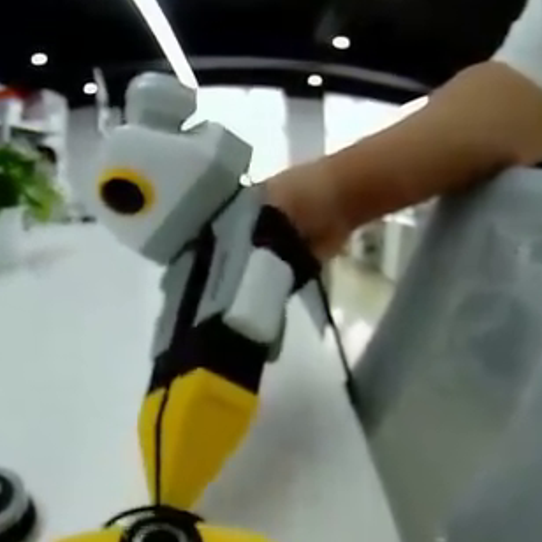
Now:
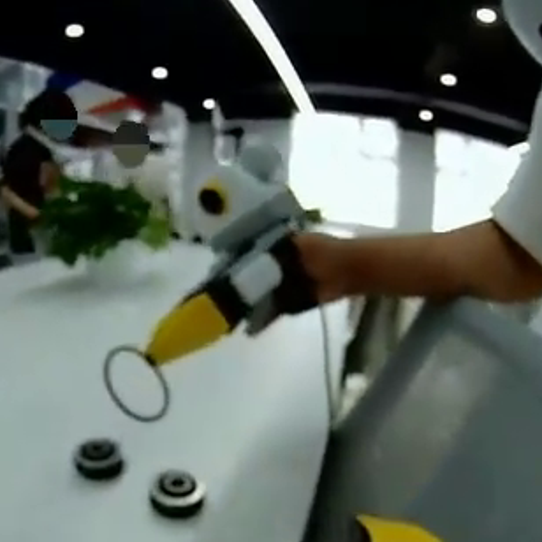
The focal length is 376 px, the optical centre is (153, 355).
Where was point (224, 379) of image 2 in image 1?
hidden
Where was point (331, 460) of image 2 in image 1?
[362, 426]
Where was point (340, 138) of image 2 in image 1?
[225, 111]
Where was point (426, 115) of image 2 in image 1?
[316, 80]
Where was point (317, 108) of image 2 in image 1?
[201, 82]
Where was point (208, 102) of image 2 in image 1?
[89, 87]
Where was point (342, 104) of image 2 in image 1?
[228, 77]
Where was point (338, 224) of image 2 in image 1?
hidden
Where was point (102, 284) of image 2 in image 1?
out of view
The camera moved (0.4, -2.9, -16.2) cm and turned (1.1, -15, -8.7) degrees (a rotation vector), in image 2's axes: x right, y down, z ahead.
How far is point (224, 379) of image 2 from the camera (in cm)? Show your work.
Same point in image 1: hidden, so can't triangulate
Depth by eye ≈ 48.2 cm
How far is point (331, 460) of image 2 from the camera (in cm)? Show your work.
Same point in image 1: (362, 426)
Lens distortion: too large to triangulate
Depth by eye ≈ 34.2 cm
